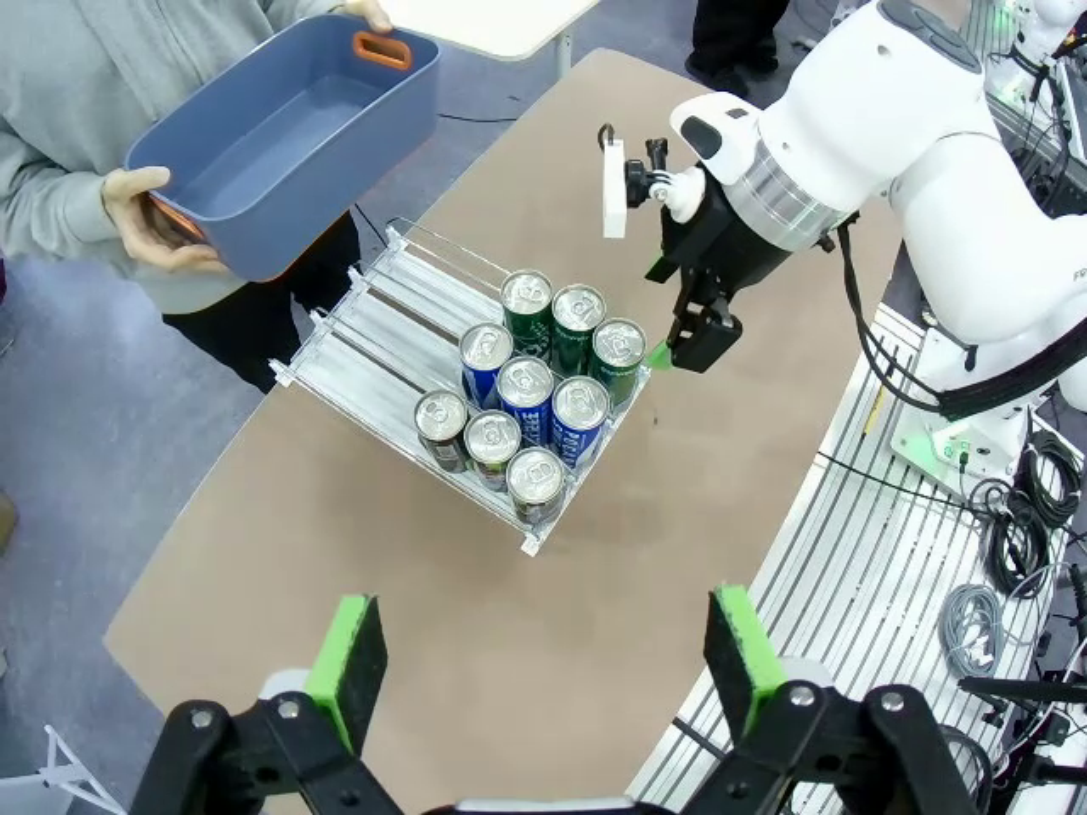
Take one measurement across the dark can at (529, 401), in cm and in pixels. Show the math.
True span ≈ 4.3 cm
Opposite edges: (501, 401), (549, 401)
Apparent span = 549 - 501 = 48 px
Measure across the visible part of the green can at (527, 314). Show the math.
True span ≈ 4.4 cm
Opposite edges: (505, 314), (551, 314)
Apparent span = 551 - 505 = 46 px
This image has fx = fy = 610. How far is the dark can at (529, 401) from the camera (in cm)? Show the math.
Depth = focal length * true span / apparent span = 610 * 4.3 / 48 = 54.6 cm
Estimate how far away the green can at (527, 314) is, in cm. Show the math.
Depth = focal length * true span / apparent span = 610 * 4.4 / 46 = 58.3 cm
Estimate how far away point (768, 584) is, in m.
0.75
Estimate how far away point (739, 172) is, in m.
0.35
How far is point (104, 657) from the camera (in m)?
1.34
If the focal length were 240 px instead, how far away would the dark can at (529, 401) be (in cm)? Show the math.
Depth = focal length * true span / apparent span = 240 * 4.3 / 48 = 21.5 cm
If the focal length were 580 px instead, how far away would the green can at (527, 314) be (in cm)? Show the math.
Depth = focal length * true span / apparent span = 580 * 4.4 / 46 = 55.5 cm
